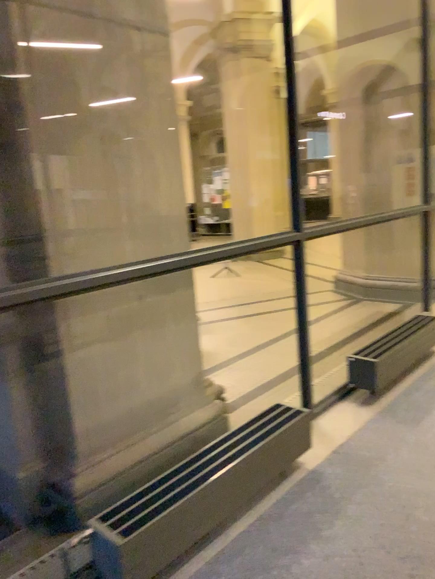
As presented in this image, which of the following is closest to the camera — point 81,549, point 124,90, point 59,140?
point 81,549

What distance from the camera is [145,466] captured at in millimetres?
2443

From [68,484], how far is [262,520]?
0.88 m

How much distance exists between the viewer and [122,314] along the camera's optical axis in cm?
241

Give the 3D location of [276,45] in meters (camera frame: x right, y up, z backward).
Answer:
(0.32, 1.28, -2.58)

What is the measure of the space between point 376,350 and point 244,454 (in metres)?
1.56

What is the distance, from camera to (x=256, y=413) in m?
3.13

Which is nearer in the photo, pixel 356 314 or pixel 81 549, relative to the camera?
pixel 81 549

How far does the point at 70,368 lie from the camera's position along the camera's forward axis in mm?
2236

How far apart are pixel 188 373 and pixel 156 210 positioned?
960mm

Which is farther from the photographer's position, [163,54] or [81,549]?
[163,54]

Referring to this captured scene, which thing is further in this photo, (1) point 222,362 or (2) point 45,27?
(1) point 222,362

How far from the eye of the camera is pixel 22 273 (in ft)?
6.79

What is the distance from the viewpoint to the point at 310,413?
2975 mm

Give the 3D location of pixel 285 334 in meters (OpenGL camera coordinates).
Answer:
(0.68, -0.51, -4.72)

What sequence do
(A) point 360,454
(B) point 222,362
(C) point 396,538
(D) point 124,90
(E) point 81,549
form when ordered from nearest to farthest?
(E) point 81,549 → (C) point 396,538 → (D) point 124,90 → (A) point 360,454 → (B) point 222,362

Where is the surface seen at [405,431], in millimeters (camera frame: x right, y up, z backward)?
(1049, -828, -2668)

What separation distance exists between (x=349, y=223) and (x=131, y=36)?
1.75 meters

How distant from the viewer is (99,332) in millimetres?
2322

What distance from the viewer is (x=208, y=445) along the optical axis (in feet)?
7.21

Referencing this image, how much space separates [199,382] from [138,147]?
1444 millimetres

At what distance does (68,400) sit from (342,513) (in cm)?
131

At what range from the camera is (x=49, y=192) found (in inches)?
81.7
